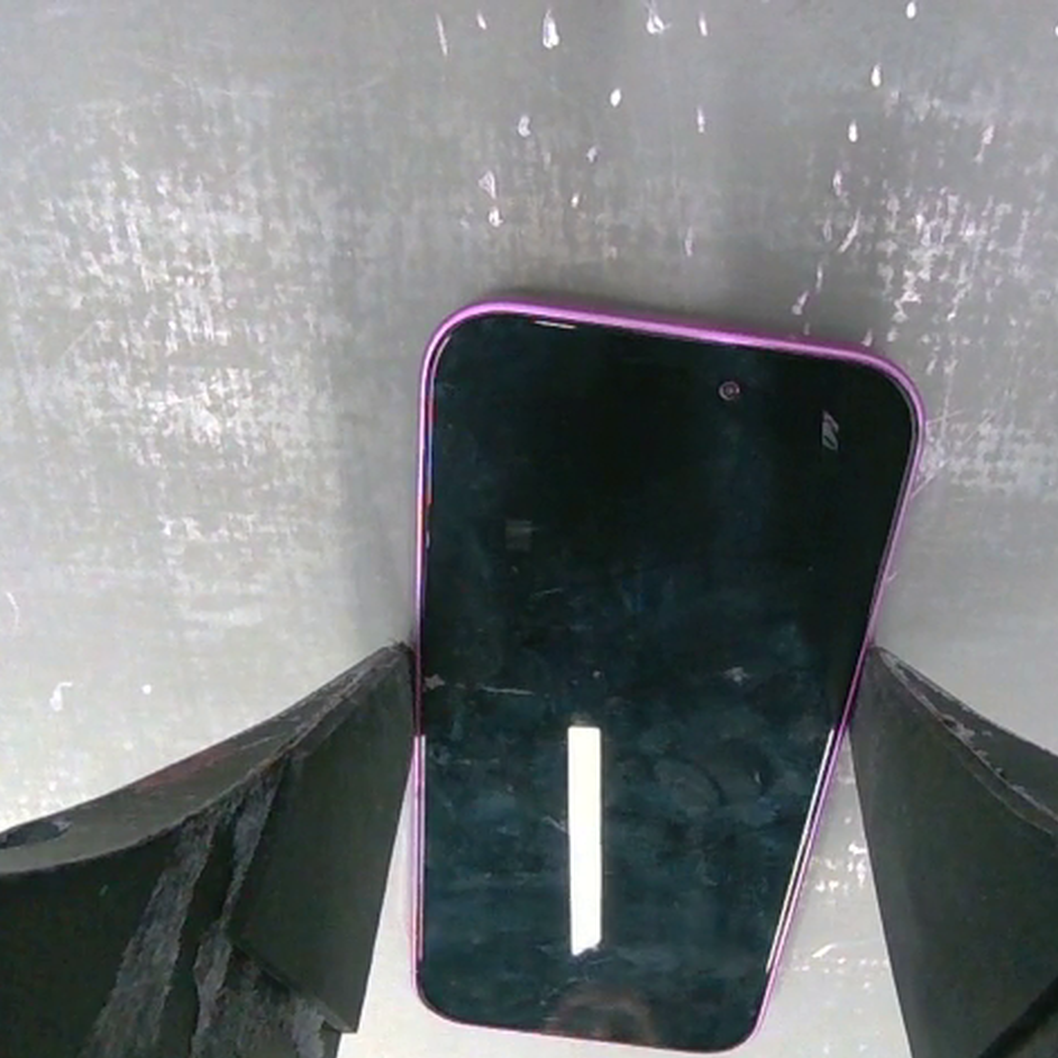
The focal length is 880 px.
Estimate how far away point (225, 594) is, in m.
0.15
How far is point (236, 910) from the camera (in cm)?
8.1
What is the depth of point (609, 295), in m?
0.13
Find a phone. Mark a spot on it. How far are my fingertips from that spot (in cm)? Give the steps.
Where the fingertips would meet: at (635, 666), depth ~ 14.9 cm
Phone: at (661, 504), depth ~ 13.0 cm
Forward = object depth - fingertip depth = 13.0 - 14.9 = -1.9 cm
Right of the fingertips ~ 0.4 cm
Down from the fingertips ~ -2.6 cm
Distance = sqrt(forward**2 + right**2 + down**2) = sqrt((-1.9)**2 + 0.4**2 + (-2.6)**2) = 3.2 cm
